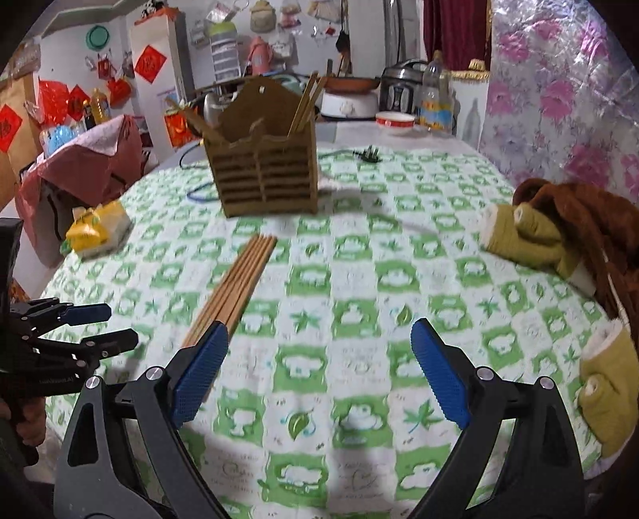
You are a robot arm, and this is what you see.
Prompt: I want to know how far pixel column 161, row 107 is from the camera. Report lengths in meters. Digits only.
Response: 1.749

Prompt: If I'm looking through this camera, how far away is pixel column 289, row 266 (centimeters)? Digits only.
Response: 27.2

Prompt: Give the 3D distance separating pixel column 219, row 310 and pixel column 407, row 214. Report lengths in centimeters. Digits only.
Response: 26.9

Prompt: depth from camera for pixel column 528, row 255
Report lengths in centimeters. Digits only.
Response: 22.6

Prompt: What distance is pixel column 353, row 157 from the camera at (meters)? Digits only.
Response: 0.490

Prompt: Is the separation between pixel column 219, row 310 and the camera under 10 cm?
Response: No.

